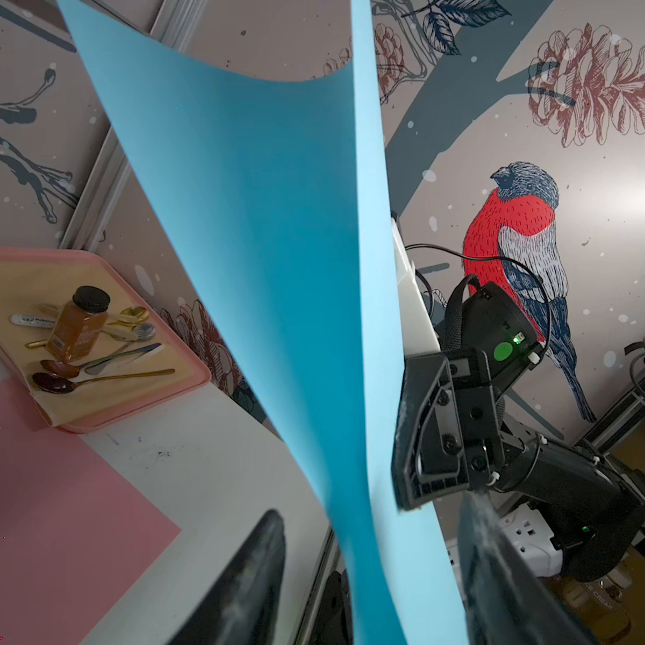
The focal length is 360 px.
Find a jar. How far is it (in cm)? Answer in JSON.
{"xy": [82, 316], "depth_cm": 51.6}
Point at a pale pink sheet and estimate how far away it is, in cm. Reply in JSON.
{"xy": [11, 536], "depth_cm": 36.3}
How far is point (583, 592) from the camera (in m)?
0.71
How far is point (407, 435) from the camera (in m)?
0.13
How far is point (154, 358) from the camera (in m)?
0.65
